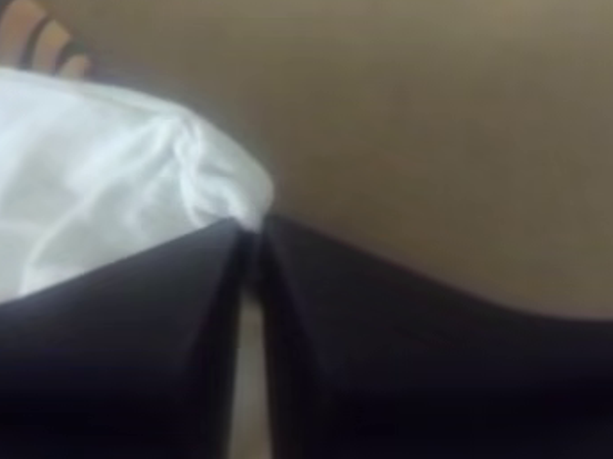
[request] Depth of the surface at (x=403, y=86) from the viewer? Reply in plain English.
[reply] In this image, the depth of the surface at (x=403, y=86) is roughly 16.9 cm.
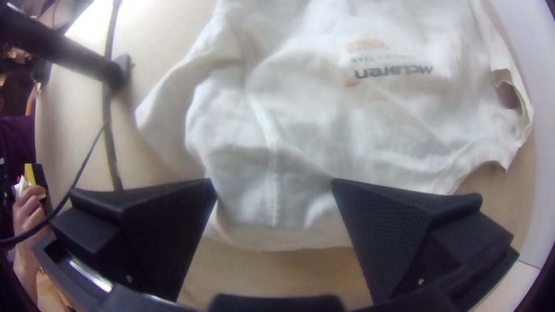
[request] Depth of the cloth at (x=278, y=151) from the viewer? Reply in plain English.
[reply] In this image, the depth of the cloth at (x=278, y=151) is roughly 10.7 cm.
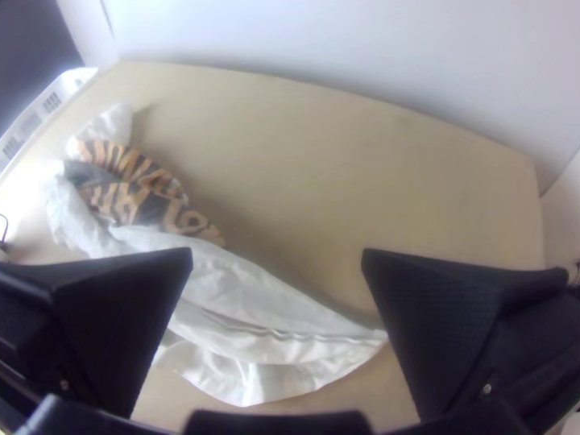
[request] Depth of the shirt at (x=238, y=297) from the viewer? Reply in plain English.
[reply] In this image, the depth of the shirt at (x=238, y=297) is roughly 29.2 cm.
